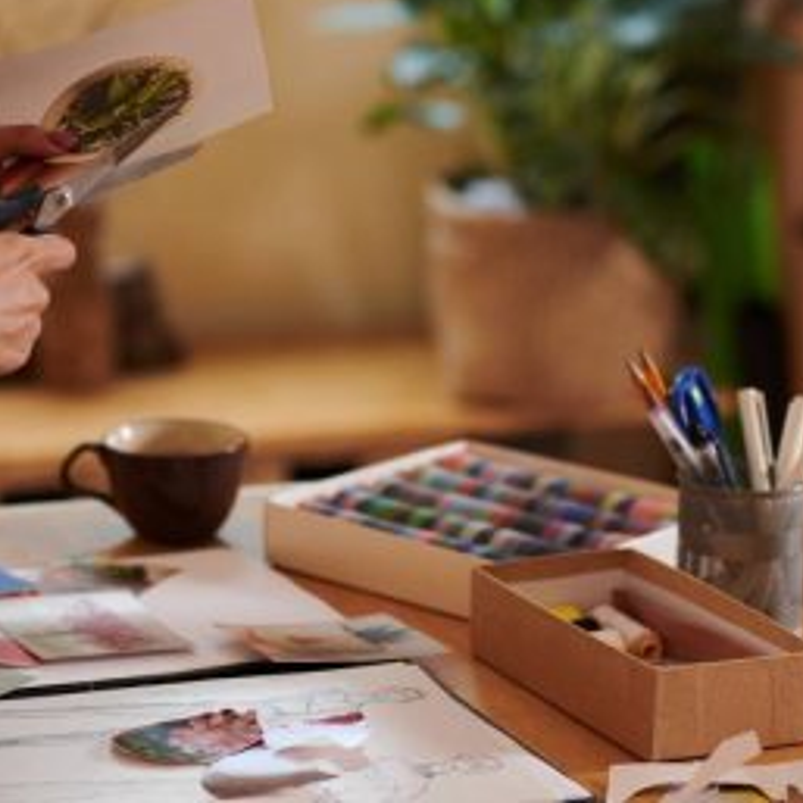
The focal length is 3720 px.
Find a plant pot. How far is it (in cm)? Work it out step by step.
Position in the image: (542, 307)
Opposite edges: (429, 260), (667, 354)
Size in pixels = sqrt((667 - 429)**2 + (354 - 260)**2) = 256 px
Real size ~ 26.2 cm
Distance = focal length * real size / size in pixels = 3720 * 26.2 / 256 = 380.7 cm
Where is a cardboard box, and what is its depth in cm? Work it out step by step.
Position in the image: (404, 554)
Opposite edges: (267, 548), (673, 501)
Size in pixels = sqrt((673 - 267)**2 + (548 - 501)**2) = 409 px
Real size ~ 26.8 cm
Distance = focal length * real size / size in pixels = 3720 * 26.8 / 409 = 243.8 cm
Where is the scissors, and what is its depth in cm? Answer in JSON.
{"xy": [35, 195], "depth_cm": 216.5}
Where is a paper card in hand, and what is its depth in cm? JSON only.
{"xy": [145, 79], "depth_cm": 224.4}
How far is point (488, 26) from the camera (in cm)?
383.8
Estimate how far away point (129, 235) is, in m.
4.06
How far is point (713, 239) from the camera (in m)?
3.96
